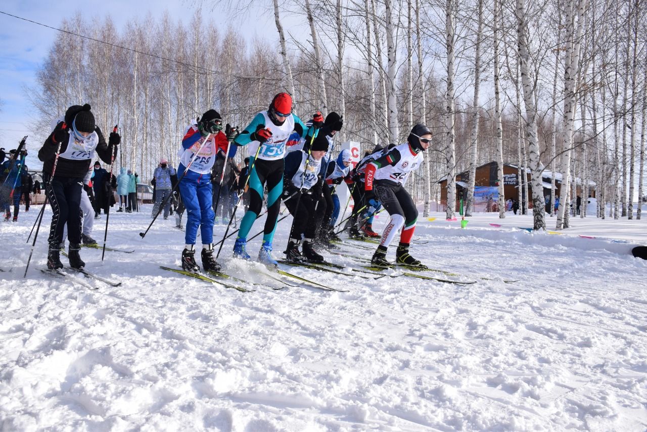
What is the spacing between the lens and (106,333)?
250 cm

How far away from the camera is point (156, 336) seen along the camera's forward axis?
8.18 ft

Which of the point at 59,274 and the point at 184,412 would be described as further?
the point at 59,274

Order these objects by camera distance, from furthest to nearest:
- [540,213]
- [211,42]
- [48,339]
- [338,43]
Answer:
[211,42] → [338,43] → [540,213] → [48,339]

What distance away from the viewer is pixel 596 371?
214 cm

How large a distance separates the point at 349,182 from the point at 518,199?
28.7 m

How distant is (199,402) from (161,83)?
29.9 m

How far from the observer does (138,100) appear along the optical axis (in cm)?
2941

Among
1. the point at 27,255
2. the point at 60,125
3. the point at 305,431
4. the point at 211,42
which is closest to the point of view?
the point at 305,431

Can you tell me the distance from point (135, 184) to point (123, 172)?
2.15 feet

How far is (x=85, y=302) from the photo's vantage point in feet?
10.5

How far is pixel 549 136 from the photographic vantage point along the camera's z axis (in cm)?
3175

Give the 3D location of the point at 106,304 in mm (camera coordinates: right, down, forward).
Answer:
(-1590, 650, 3125)

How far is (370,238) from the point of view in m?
8.26

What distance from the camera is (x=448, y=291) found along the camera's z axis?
3.84 metres

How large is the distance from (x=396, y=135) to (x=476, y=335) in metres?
9.39

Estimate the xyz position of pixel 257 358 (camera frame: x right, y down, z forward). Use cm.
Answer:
(-34, 73, 219)

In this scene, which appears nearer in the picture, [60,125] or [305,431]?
[305,431]

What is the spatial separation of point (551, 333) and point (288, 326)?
167 centimetres

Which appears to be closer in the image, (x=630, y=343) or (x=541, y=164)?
(x=630, y=343)

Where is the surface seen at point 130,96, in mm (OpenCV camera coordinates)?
(-12884, -7932, 28438)

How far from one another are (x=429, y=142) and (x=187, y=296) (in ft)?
11.0

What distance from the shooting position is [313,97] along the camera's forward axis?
87.8ft
